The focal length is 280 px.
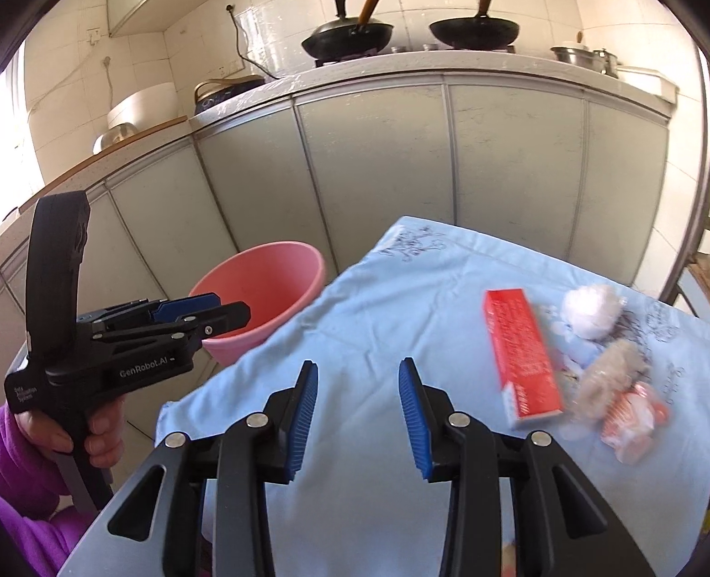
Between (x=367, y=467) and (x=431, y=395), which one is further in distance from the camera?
(x=367, y=467)

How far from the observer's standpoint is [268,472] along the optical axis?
0.201 feet

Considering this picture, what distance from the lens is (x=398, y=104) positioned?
23.16 inches

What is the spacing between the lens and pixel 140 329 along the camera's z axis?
4.77 inches

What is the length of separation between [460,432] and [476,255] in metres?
0.303

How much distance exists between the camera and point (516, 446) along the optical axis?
0.214ft

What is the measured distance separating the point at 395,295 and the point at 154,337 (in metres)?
0.251

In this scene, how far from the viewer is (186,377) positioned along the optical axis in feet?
2.440

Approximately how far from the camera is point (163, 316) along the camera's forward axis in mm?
181

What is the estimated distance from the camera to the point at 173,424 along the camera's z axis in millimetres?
214

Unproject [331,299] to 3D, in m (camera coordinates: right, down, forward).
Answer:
(-0.027, 0.012, 0.325)

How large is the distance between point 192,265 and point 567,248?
120.2 cm

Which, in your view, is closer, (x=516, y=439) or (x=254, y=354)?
(x=516, y=439)

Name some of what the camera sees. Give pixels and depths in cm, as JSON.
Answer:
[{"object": "blue-clothed worktop", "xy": [402, 313], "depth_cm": 29.6}, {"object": "red box", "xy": [521, 349], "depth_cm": 20.3}]

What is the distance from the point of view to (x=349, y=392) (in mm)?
234

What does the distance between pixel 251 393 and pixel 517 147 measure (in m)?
0.778

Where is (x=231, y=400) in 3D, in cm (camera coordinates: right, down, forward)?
(-12.0, 10.8, 23.9)

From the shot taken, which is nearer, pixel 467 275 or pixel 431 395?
pixel 431 395
